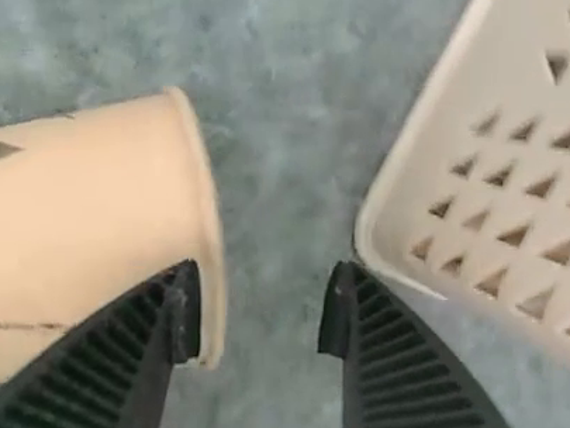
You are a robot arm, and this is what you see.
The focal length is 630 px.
Q: What's the camera depth reading for point [551, 278]?
[A] 0.176 m [B] 0.336 m
A: A
Q: Point [290, 176] is further than point [68, 347] by how much?
[A] 0.203 m [B] 0.125 m
A: B
Q: From this vantage point, how far off is point [348, 180]?
[A] 0.238 m [B] 0.156 m [C] 0.102 m
A: A
Q: Depth check: which is nearer the camera, point [551, 151] or point [380, 65]?
[A] point [551, 151] [B] point [380, 65]
A: A
Q: depth from camera for point [228, 64]
[A] 0.202 m [B] 0.044 m [C] 0.432 m [D] 0.095 m
A: A
Q: What is the Euclidean distance between point [290, 176] and point [228, 64]?
[A] 0.047 m [B] 0.013 m [C] 0.088 m [D] 0.025 m
A: A
